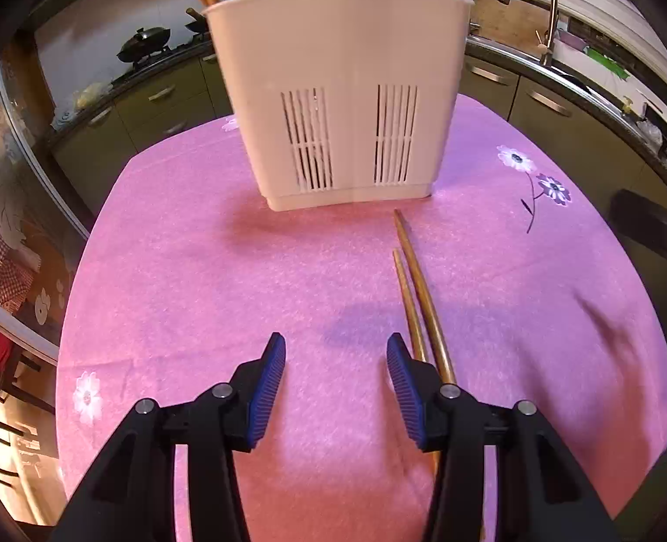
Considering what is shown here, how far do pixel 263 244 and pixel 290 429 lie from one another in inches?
4.86

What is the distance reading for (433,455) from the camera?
10.6cm

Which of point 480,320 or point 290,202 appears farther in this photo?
point 290,202

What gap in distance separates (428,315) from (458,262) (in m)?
0.05

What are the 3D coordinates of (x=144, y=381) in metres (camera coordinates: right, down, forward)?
(-0.123, 0.072, 0.132)

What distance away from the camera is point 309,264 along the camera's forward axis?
0.574 feet

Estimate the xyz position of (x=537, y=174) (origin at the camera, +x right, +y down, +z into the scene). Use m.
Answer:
(0.230, -0.110, 0.224)

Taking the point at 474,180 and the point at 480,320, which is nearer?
the point at 480,320

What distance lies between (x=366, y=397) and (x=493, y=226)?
0.16 metres

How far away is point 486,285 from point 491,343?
0.04 metres

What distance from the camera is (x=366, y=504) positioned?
0.10 meters

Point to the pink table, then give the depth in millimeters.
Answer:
(207,271), 177 millimeters

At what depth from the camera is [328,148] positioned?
15.8 centimetres

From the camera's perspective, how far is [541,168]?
23.2 cm

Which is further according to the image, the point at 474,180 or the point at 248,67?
the point at 474,180

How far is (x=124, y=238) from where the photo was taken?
0.677ft

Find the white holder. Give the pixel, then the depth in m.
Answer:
[338, 97], 0.127 m

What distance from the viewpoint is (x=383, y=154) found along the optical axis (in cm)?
16.5

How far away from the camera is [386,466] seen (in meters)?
0.11
